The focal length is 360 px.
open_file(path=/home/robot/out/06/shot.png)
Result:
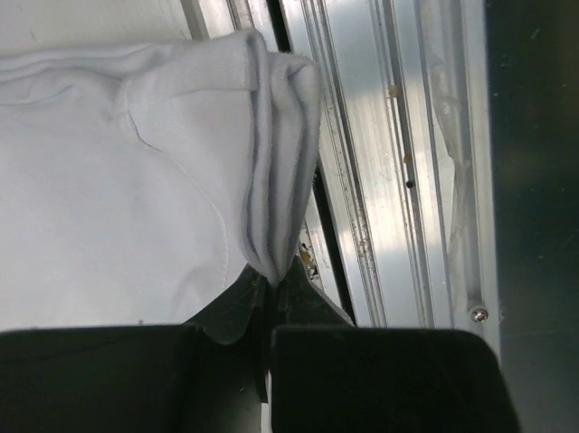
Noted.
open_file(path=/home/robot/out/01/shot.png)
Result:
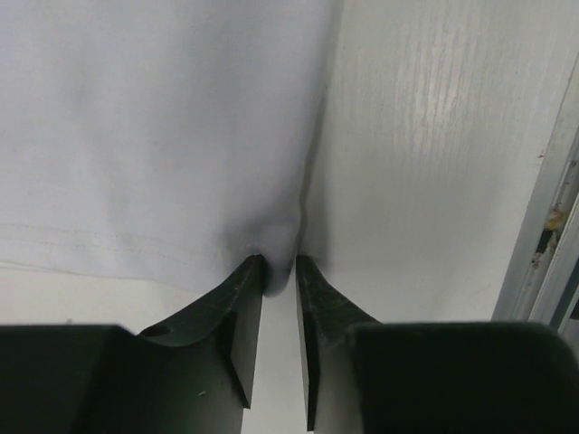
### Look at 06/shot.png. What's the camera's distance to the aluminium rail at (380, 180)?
18.9 cm.

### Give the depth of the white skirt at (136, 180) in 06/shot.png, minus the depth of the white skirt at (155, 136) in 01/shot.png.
6.2 cm.

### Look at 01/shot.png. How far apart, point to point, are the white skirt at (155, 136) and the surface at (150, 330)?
7.5 cm.

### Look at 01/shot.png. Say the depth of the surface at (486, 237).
13.1 cm.

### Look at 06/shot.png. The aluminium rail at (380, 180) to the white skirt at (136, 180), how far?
13.0 cm.

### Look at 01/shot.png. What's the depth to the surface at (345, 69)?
10.8 cm.

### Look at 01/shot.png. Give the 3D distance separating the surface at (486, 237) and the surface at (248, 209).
9.0 cm.

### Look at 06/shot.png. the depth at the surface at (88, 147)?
18.3 cm.

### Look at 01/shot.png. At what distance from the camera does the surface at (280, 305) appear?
15.7 cm.

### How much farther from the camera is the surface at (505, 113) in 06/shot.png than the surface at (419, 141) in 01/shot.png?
5.5 cm.

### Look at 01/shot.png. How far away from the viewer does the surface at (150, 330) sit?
7.4 cm.

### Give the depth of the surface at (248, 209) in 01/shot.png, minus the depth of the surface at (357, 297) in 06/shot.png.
-8.3 cm.

